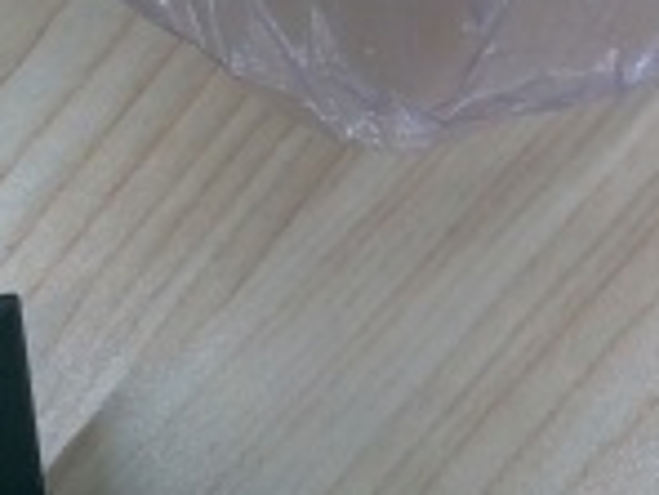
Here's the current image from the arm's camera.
Camera-to-point (643, 492) range? A rough figure will do.
Estimated at 10 cm.
Depth to point (634, 443), please. A rough figure will do.
Approximately 10 cm.
What is the true 3D distance from point (349, 336) to point (55, 274)? A rough figure will do.
Roughly 3 cm.
In the actual world, point (643, 492) is how far from point (376, 11)? A rough figure will do.
Looks like 6 cm.
distance from point (647, 202) to point (634, 443)? A rough figure will do.
Best guess: 3 cm.
How far away from the viewer does point (55, 274) sit? A rough figure will do.
11 cm.
Work out how far point (349, 336) is from the camera's viewpoint. A rough figure will do.
Depth: 11 cm.
What's the range from the camera to point (647, 202)? A rough figure will do.
Maybe 12 cm.
